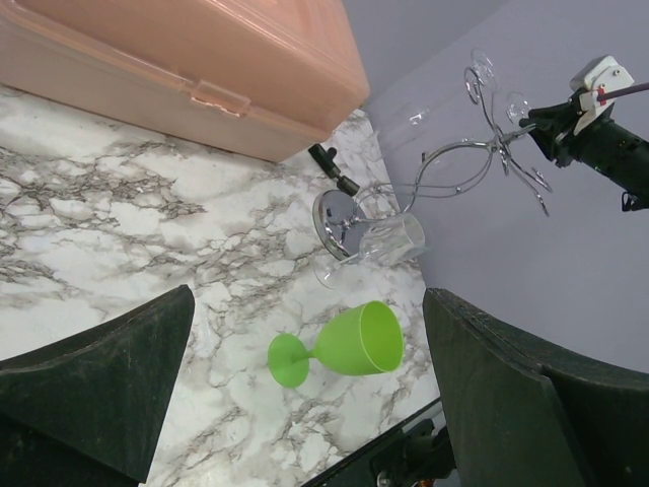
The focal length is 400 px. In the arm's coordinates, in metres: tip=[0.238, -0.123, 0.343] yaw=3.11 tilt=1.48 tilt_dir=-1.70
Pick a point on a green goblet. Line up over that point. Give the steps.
Green goblet: pixel (361, 342)
Going straight down, the gripper lands at: (53, 411)
Offset right in the image ≈ 0.229 m
Offset up in the image ≈ 0.078 m
Image right, in the arm's axes = (cos(yaw), sin(yaw)) = (cos(3.11), sin(3.11)) = (-1.000, 0.032)
Image up, in the arm's axes = (-sin(yaw), cos(yaw)) = (-0.032, -1.000)
Move = offset right × image right + offset up × image up = 0.229 × (-1.000, 0.032) + 0.078 × (-0.032, -1.000) = (-0.231, -0.071) m
New position = tip + move = (0.238, -0.123) + (-0.231, -0.071) = (0.007, -0.194) m
Length of the move = √((-0.231)² + (-0.071)²) = 0.242 m
Lined up to begin with (within 0.02 m)? 0.242 ≥ 0.02, so no
